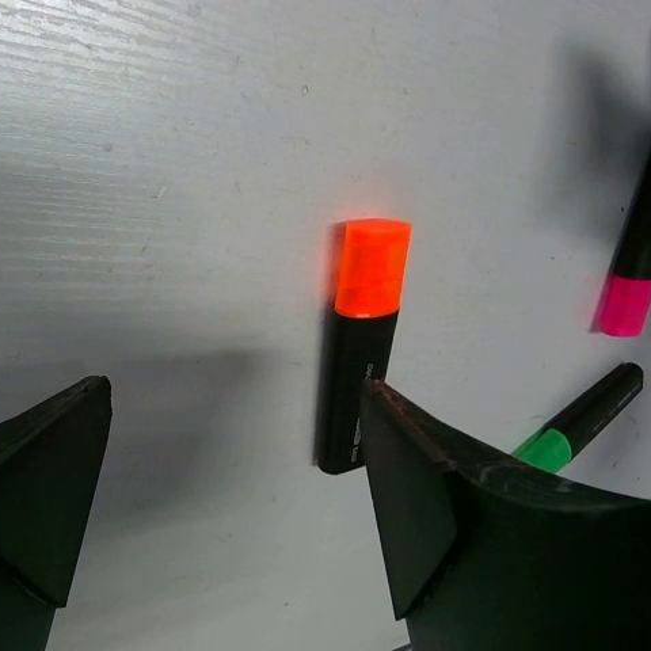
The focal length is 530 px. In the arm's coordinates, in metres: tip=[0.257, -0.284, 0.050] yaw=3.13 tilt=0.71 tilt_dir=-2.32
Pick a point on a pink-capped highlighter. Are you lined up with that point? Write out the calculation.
Pink-capped highlighter: at (636, 270)
Going straight down, the gripper lands at: (181, 345)
Offset right in the image: about 0.242 m
Offset up in the image: about -0.002 m
Image right, in the arm's axes = (cos(yaw), sin(yaw)) = (cos(3.13), sin(3.13)) = (-1.000, 0.012)
Image up, in the arm's axes = (-sin(yaw), cos(yaw)) = (-0.012, -1.000)
Move = offset right * image right + offset up * image up = 0.242 * (-1.000, 0.012) + (-0.002) * (-0.012, -1.000) = (-0.242, 0.005) m
Target = tip + move = (0.257, -0.284) + (-0.242, 0.005) = (0.015, -0.279) m
Length of the move = sqrt((-0.242)^2 + 0.005^2) = 0.242 m
Lined up (within 0.02 m)? 0.242 >= 0.02, so no
